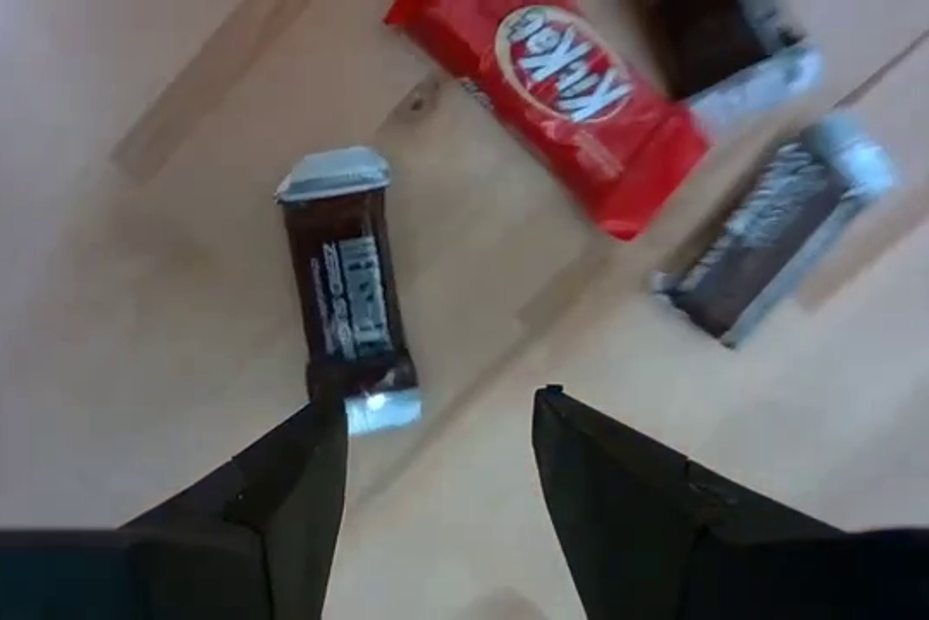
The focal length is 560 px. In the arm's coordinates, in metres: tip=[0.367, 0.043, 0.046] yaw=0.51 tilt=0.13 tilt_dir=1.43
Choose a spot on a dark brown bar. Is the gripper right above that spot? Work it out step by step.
Dark brown bar: pixel (350, 310)
Where the gripper would land: (413, 335)
Offset right in the picture ≈ -0.019 m
Offset up in the picture ≈ 0.009 m
Picture right, in the arm's axes = (cos(yaw), sin(yaw)) = (cos(0.51), sin(0.51)) = (0.873, 0.488)
Picture up, in the arm's axes = (-sin(yaw), cos(yaw)) = (-0.488, 0.873)
Move = offset right * picture right + offset up * picture up = -0.019 * (0.873, 0.488) + 0.009 * (-0.488, 0.873) = (-0.021, -0.001) m
Target = tip + move = (0.367, 0.043) + (-0.021, -0.001) = (0.346, 0.042) m
Distance to move = sqrt((-0.021)^2 + (-0.001)^2) = 0.021 m
Lined up (within 0.02 m)? 0.021 >= 0.02, so no
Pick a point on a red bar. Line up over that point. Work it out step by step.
Red bar: pixel (577, 95)
Where the gripper would land: (413, 335)
Offset right in the picture ≈ 0.039 m
Offset up in the picture ≈ 0.064 m
Picture right, in the arm's axes = (cos(yaw), sin(yaw)) = (cos(0.51), sin(0.51)) = (0.873, 0.488)
Picture up, in the arm's axes = (-sin(yaw), cos(yaw)) = (-0.488, 0.873)
Move = offset right * picture right + offset up * picture up = 0.039 * (0.873, 0.488) + 0.064 * (-0.488, 0.873) = (0.003, 0.075) m
Target = tip + move = (0.367, 0.043) + (0.003, 0.075) = (0.370, 0.118) m
Distance to move = sqrt(0.003^2 + 0.075^2) = 0.075 m
Lined up to begin with (within 0.02 m)? 0.075 >= 0.02, so no
